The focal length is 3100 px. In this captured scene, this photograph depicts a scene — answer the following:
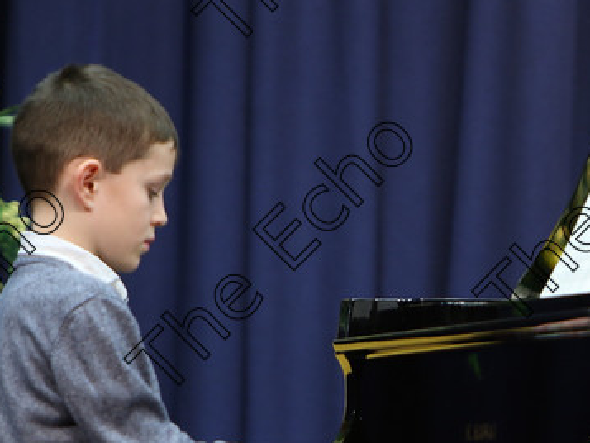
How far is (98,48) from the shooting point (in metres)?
7.60

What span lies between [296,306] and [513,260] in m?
0.54

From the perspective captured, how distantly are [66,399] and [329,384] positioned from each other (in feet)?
12.1

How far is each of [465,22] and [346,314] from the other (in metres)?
3.16

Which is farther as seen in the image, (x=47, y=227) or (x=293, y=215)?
(x=293, y=215)

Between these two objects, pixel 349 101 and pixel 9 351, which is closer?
pixel 9 351

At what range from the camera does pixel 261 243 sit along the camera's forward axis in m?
7.62

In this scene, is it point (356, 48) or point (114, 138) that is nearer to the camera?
point (114, 138)

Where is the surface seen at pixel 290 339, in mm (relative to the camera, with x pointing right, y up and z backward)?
(-12, -289, -7578)

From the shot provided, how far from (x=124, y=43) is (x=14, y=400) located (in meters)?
3.70

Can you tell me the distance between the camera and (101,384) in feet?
12.9

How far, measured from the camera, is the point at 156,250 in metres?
7.62

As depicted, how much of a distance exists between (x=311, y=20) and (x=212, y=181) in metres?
0.49

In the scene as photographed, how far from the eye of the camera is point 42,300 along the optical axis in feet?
13.2

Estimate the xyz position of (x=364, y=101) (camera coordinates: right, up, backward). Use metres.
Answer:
(0.17, 0.30, -7.77)

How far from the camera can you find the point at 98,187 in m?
4.27

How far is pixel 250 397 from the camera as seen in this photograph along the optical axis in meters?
7.55

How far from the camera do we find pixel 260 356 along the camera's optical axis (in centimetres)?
758

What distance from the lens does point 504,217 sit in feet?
25.4

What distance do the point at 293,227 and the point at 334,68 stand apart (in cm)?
49

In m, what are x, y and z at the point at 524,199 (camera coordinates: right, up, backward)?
(0.57, 0.06, -7.71)
